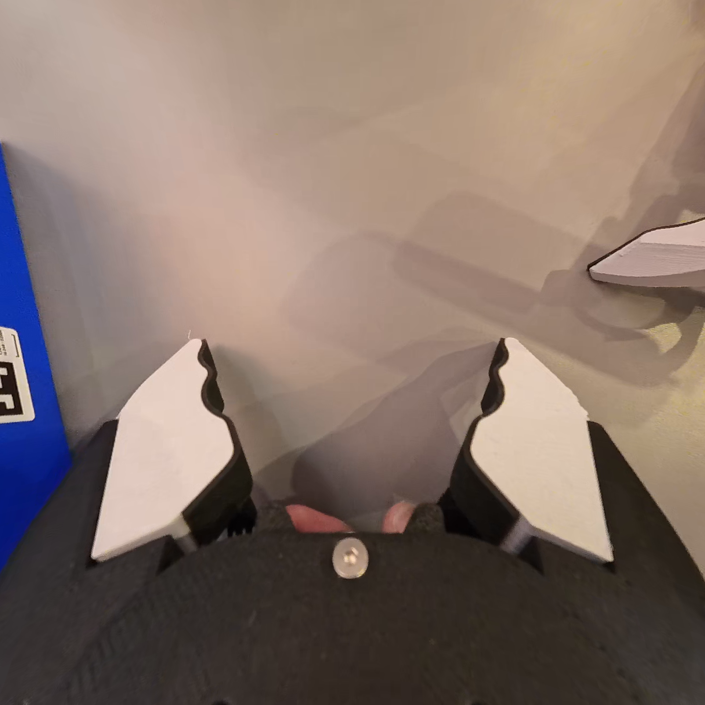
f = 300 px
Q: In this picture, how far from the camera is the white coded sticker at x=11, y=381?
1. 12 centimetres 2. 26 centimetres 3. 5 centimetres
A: 1. 12 centimetres
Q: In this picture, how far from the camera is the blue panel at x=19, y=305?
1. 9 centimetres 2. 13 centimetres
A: 2. 13 centimetres
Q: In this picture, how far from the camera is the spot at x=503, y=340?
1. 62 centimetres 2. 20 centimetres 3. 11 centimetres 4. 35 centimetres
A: 3. 11 centimetres
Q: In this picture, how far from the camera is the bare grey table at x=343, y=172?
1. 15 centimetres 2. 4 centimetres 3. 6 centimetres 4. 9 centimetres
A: 1. 15 centimetres
